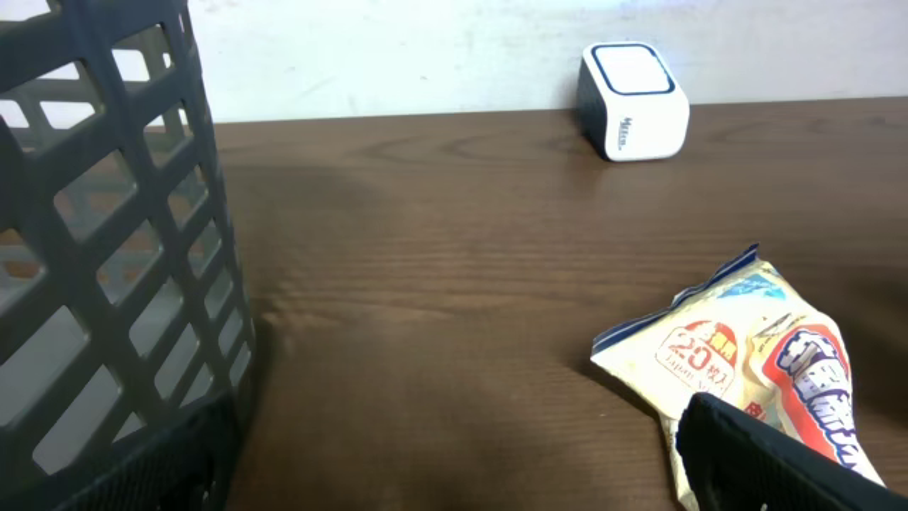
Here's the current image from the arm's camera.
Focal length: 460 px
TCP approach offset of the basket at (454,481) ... 8.1 cm
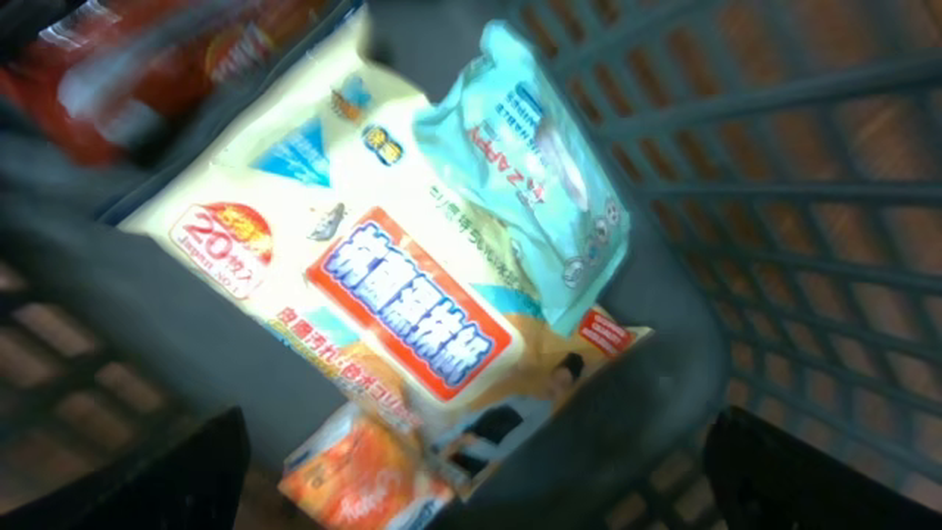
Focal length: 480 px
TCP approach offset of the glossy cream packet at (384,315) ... 10.6 cm
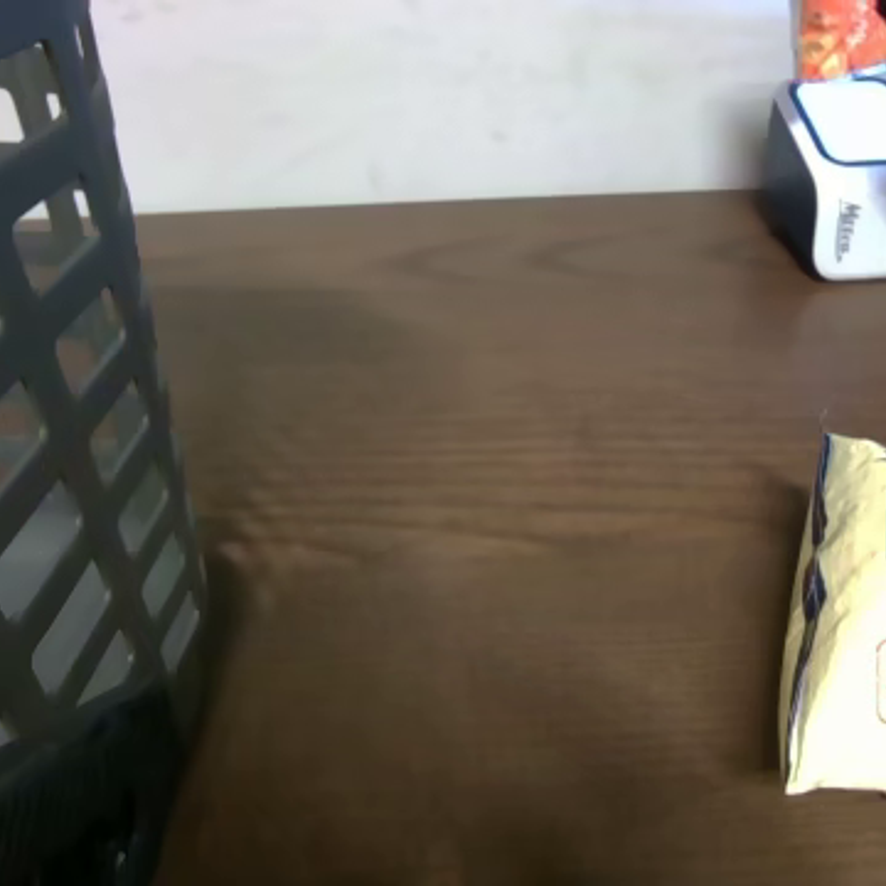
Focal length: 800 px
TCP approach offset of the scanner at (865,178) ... 39.0 cm
